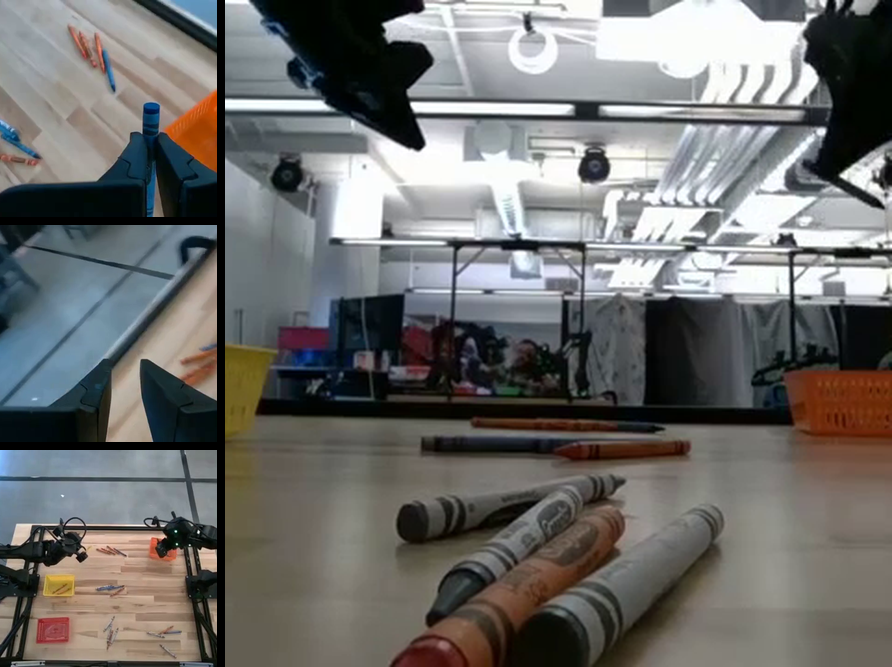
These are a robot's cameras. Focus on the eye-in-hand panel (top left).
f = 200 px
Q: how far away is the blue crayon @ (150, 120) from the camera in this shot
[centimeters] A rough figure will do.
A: I'd estimate 10 cm.
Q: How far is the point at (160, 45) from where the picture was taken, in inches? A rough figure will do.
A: The camera is 15 in from the point at (160, 45).
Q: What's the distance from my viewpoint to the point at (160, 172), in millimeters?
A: 83 mm.
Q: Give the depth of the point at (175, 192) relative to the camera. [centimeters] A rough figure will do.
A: Somewhere near 6 cm.
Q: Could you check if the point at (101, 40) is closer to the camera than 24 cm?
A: no
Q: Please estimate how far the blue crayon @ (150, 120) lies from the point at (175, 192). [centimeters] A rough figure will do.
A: Close to 4 cm.
